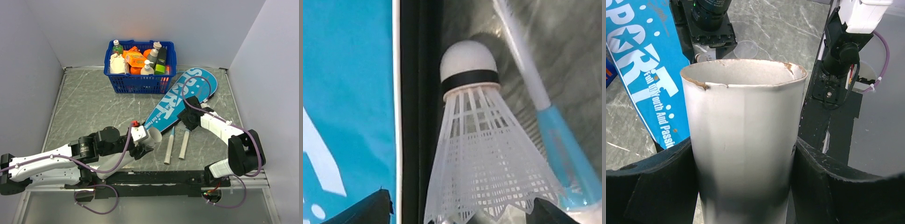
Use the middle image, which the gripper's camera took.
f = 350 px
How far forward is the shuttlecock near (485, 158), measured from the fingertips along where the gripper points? I'd say 0.4 inches.
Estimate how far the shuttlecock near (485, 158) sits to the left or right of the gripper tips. 0.5 inches right to line up with the shuttlecock near (485, 158).
